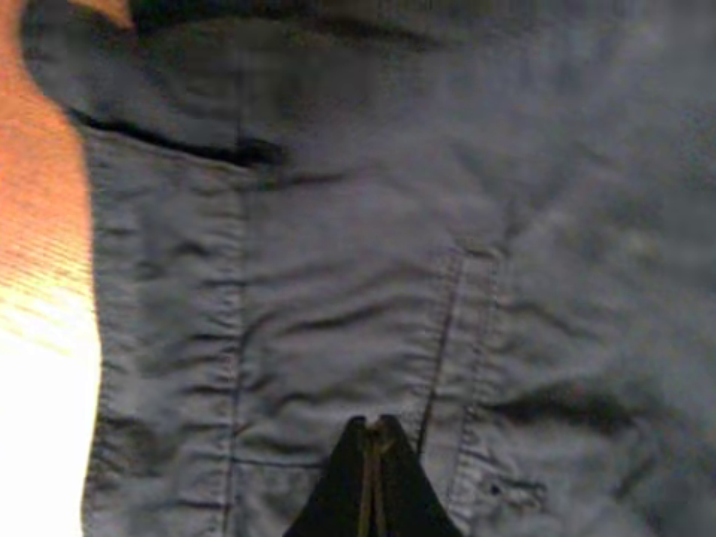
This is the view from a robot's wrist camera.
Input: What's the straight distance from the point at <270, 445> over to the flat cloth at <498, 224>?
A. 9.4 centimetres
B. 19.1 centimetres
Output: A.
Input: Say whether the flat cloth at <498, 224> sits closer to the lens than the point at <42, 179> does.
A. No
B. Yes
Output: B.
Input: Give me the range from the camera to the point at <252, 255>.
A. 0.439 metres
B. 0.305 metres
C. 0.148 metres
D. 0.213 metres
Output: C.
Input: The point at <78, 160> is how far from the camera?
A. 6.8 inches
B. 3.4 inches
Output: A.
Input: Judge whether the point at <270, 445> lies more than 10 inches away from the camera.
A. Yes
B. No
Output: B.
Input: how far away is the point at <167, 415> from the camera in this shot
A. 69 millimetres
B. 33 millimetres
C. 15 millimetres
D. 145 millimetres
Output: D.
